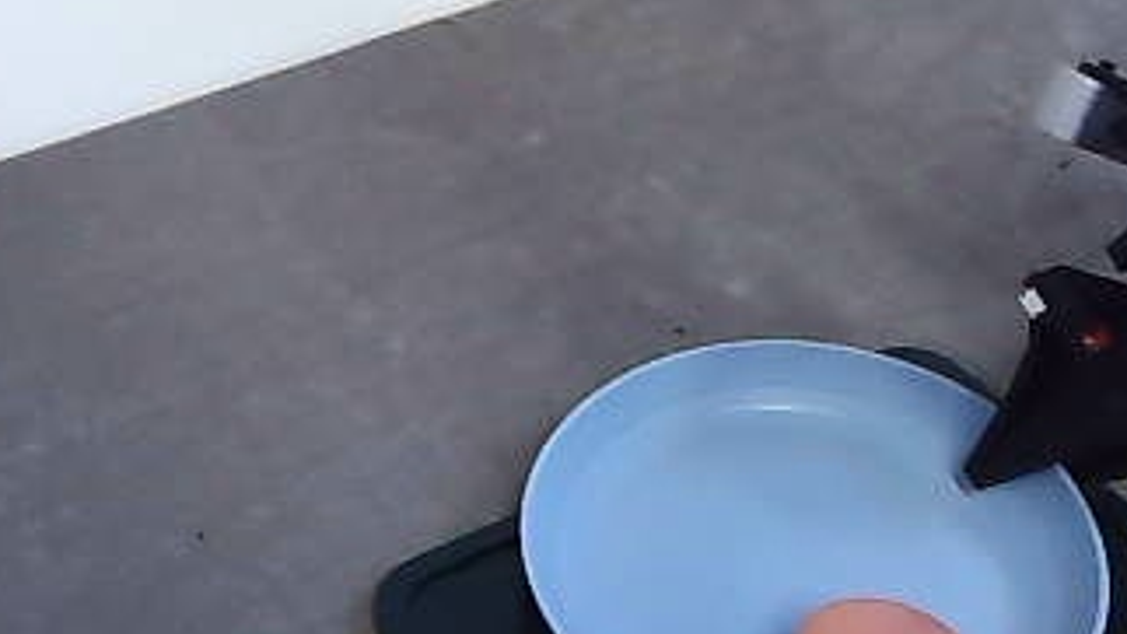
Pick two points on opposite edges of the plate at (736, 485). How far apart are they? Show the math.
Physical span ≈ 20.6 cm
Opposite edges: (526, 555), (1104, 555)
Span in the image = 1104 - 526 = 578 px
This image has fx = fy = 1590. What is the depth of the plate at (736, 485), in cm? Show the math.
Distance from the camera = focal length × physical span / span in the image = 1590 × 20.6 / 578 = 56.7 cm
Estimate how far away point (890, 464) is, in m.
0.633
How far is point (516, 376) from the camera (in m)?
0.687
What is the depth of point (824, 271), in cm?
73.5
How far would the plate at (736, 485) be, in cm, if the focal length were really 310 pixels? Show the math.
Distance from the camera = focal length × physical span / span in the image = 310 × 20.6 / 578 = 11.0 cm
